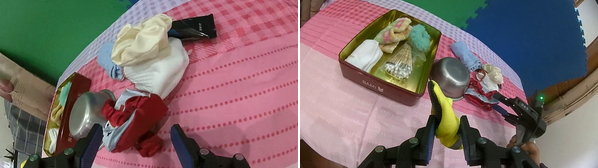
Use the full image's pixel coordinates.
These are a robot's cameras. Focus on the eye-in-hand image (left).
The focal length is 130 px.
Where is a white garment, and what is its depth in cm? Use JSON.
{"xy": [159, 73], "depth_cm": 12.7}
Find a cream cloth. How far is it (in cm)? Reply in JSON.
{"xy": [144, 40], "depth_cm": 11.9}
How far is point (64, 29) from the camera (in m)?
0.447
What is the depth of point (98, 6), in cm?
36.5
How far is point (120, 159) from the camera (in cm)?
16.1
